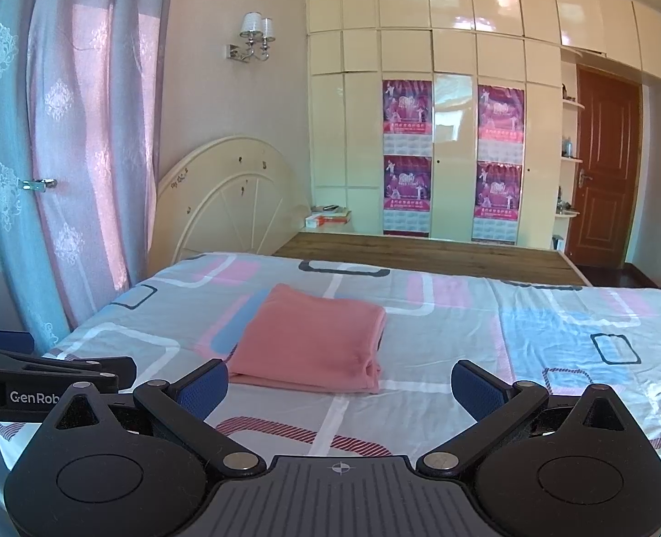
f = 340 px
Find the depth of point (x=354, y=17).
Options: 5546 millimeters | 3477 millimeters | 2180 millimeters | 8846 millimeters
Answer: 2180 millimeters
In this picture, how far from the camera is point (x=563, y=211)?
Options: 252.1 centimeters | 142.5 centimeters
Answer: 252.1 centimeters
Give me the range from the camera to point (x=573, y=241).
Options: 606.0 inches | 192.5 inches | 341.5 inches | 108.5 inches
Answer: 108.5 inches
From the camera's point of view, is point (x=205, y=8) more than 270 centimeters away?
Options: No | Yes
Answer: No
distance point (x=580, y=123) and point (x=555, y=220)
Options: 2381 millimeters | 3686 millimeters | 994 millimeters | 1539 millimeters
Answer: 994 millimeters
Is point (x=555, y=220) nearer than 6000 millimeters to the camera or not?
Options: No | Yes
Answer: Yes
